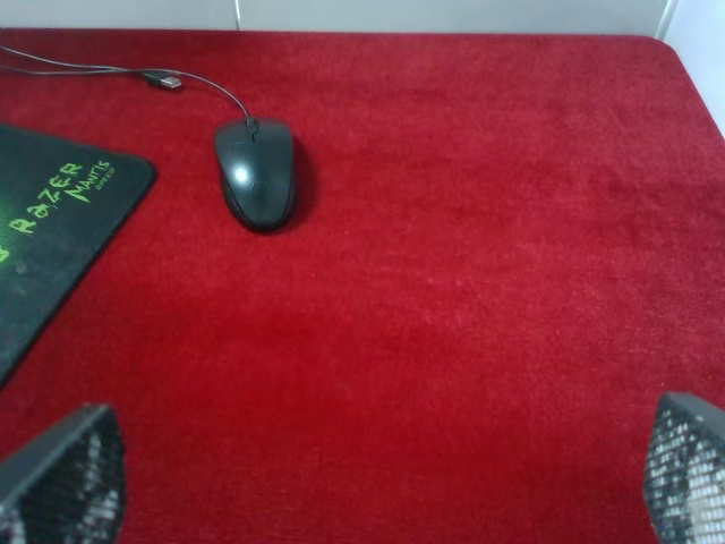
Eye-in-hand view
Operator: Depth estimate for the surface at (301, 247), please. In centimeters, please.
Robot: Depth: 47.7 cm.
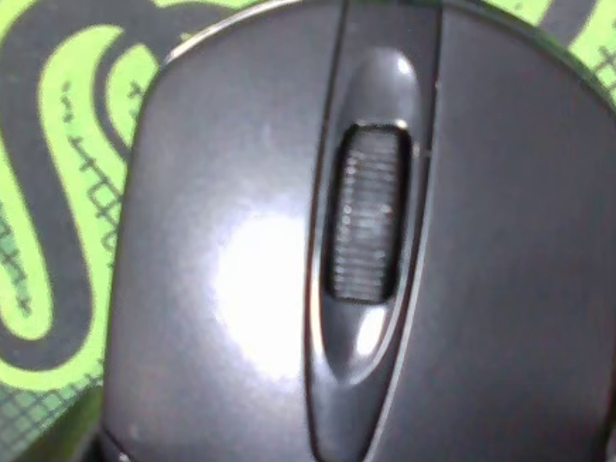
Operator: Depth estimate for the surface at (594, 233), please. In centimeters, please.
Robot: Depth: 9.6 cm.
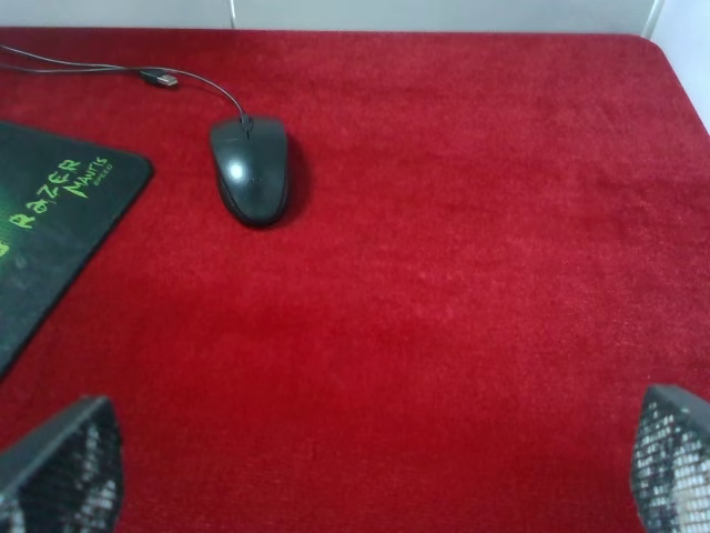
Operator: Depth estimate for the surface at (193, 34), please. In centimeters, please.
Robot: Depth: 64.3 cm.
